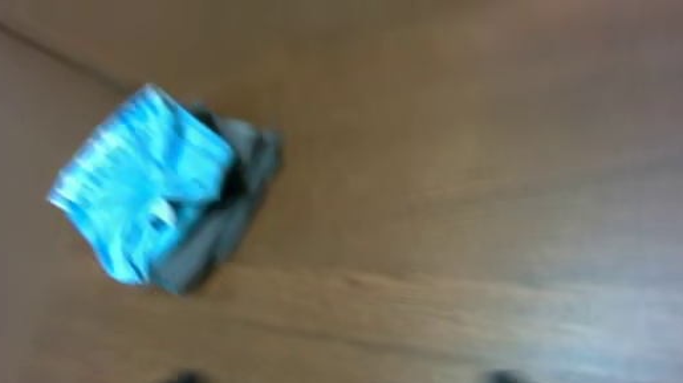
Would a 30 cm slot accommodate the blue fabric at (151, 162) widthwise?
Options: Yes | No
Yes
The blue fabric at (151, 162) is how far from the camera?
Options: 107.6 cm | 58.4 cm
58.4 cm
